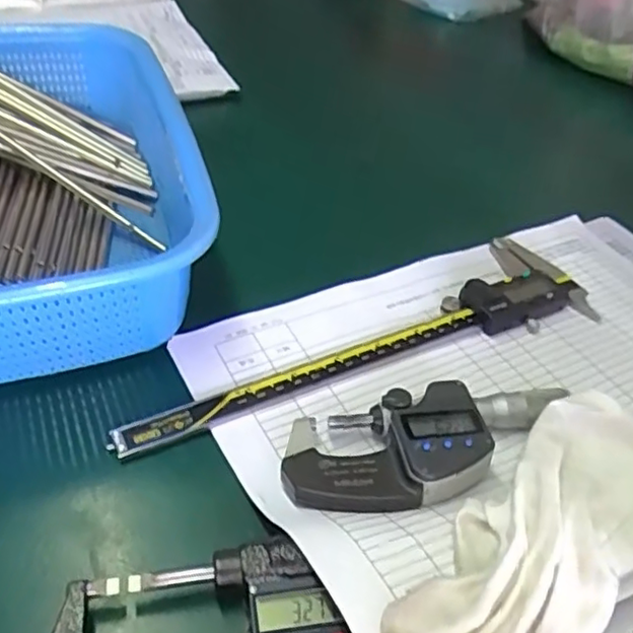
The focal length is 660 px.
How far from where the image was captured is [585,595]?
0.232 metres

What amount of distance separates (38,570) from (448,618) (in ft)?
0.735

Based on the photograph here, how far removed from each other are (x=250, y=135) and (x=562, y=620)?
98.7cm

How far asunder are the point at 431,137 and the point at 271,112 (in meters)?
0.294

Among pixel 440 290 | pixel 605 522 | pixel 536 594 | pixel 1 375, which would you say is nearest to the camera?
pixel 536 594

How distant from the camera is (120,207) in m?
0.396

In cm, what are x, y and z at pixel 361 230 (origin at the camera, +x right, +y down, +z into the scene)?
(7.4, -14.0, 107.5)

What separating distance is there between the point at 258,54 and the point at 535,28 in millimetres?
462

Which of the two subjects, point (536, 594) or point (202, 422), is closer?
point (536, 594)

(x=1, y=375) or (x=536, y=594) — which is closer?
(x=536, y=594)

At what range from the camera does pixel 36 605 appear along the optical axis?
338mm

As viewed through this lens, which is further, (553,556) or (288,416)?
(288,416)

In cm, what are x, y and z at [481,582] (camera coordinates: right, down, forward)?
(5.8, 9.4, 23.2)

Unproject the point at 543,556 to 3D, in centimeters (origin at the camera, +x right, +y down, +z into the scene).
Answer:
(8.1, 8.6, 23.5)

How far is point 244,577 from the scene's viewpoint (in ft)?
0.819

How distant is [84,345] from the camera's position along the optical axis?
31.5 cm

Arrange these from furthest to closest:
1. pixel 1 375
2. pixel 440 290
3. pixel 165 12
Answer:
pixel 165 12 → pixel 440 290 → pixel 1 375

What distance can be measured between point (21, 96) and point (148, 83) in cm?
8.4

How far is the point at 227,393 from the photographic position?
12.86 inches

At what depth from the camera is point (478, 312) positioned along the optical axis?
1.240 feet

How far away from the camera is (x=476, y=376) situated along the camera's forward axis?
0.355 m

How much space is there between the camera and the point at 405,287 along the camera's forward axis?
1.326 feet

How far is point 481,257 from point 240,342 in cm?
17.4
